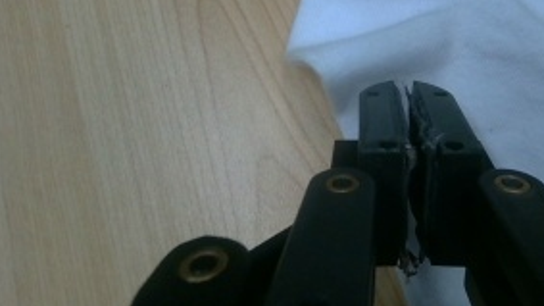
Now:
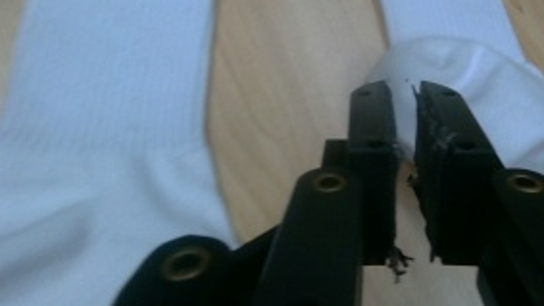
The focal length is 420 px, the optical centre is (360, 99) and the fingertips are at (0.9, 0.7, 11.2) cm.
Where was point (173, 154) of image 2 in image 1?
out of view
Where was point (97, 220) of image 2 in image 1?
[457, 30]
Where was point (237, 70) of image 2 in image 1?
out of view
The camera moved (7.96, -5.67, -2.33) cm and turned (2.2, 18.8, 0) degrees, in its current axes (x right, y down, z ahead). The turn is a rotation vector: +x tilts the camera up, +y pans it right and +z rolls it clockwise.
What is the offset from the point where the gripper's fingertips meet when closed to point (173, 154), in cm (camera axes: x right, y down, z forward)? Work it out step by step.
Match in image 1: out of view, so can't triangulate
Depth by eye ≈ 15.9 cm
Right of the camera = (x - centre x) × depth / focal length = (173 - 360) × 15.9 / 420 = -7.1 cm
Down from the camera = (y - centre y) × depth / focal length = (154 - 99) × 15.9 / 420 = 2.1 cm
From the fingertips = (right, down, depth) - fingertips = (-7.1, 2.1, 15.9) - (0.9, 0.7, 11.2) = (-8.0, 1.4, 4.7) cm
Between the fingers? no
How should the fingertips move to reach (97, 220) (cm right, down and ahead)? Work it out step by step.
Match in image 1: (457, 30)
Lens distortion: small
Corrected for the turn = (457, 30) rotated by (-2.2, -18.8, 0) degrees = (317, 48)
Parallax in x = 317 - 97 = 220 px
Pixels from centre = 317 - 360 = -43 px
Depth = (focal length × move right - pixels from centre × move ahead) / parallax = (420 × 7.96 - (-43) × (-2.33)) / 220 = (3343.2 - 100.19) / 220 = 3243.01 / 220 = 14.7 cm
Right of the camera = (x - centre x) × depth / focal length = (97 - 360) × 14.7 / 420 = -9.2 cm
Down from the camera = (y - centre y) × depth / focal length = (220 - 99) × 14.7 / 420 = 4.2 cm
From the fingertips = (right, down, depth) - fingertips = (-9.2, 4.2, 14.7) - (0.9, 0.7, 11.2) = (-10.1, 3.5, 3.5) cm
Between the fingers? no
